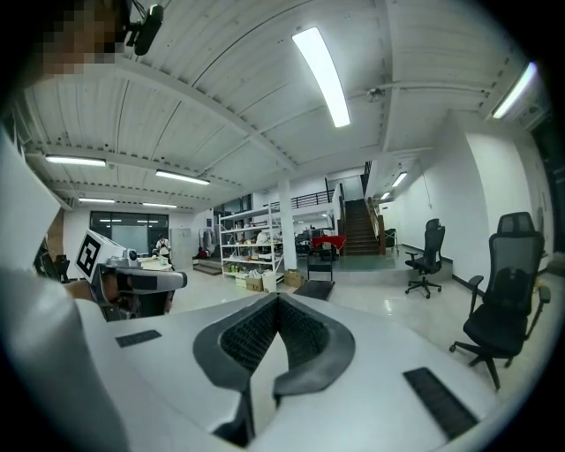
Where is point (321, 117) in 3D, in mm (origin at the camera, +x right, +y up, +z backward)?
(660, 1691, -1651)

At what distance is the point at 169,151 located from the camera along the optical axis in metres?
1.799

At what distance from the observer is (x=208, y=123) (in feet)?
4.887

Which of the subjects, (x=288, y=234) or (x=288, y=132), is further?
(x=288, y=234)

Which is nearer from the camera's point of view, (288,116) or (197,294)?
(288,116)

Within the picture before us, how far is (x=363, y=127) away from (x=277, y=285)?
11.188 feet

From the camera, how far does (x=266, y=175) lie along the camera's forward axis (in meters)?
3.216

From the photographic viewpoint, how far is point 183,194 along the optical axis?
3.895 metres

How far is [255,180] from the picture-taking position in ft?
11.194

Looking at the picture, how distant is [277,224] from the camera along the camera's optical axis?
9.578 ft

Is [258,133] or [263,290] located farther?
[263,290]

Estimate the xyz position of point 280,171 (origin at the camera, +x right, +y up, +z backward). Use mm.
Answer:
(35, 1297, -2932)

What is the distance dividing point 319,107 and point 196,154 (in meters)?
2.289

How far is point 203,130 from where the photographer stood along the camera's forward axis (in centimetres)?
159.9

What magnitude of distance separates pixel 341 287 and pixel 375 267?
789mm

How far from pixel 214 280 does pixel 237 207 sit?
277.1cm

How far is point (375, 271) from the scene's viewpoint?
6.656 feet
